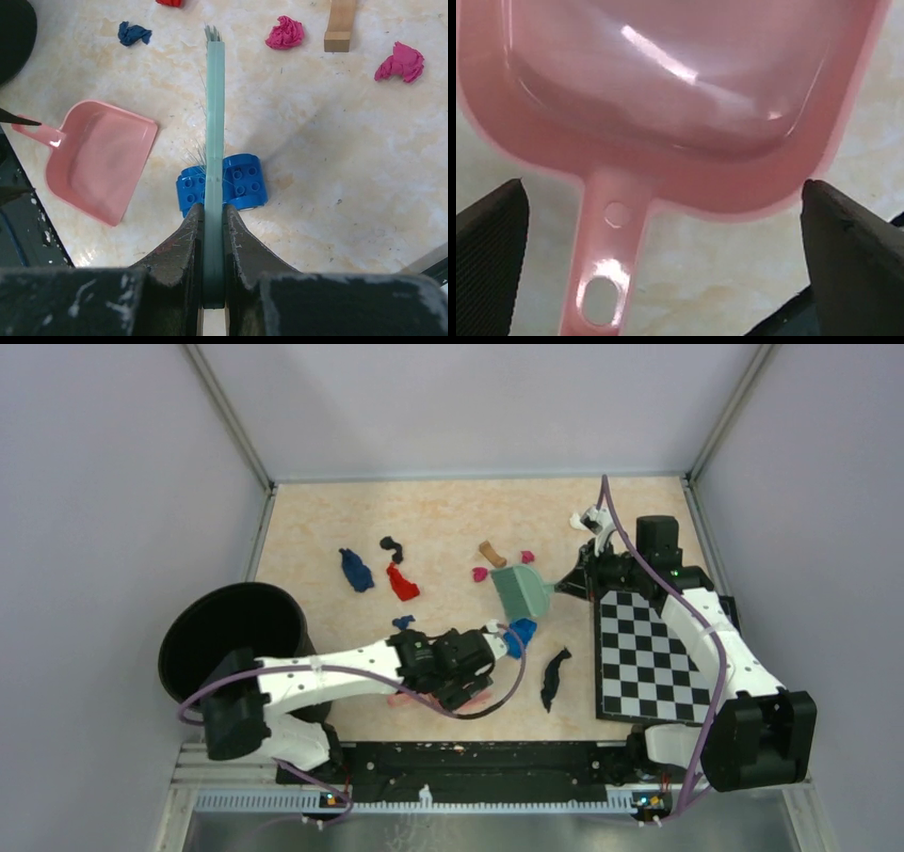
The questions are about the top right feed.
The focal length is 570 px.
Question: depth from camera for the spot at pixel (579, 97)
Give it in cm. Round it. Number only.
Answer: 23

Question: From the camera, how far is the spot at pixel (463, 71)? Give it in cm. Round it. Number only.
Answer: 21

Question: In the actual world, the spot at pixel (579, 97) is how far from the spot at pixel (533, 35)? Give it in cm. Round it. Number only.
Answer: 3

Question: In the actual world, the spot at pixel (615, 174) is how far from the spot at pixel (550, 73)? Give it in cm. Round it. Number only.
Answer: 5

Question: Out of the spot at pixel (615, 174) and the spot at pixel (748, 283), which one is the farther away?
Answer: spot at pixel (748, 283)

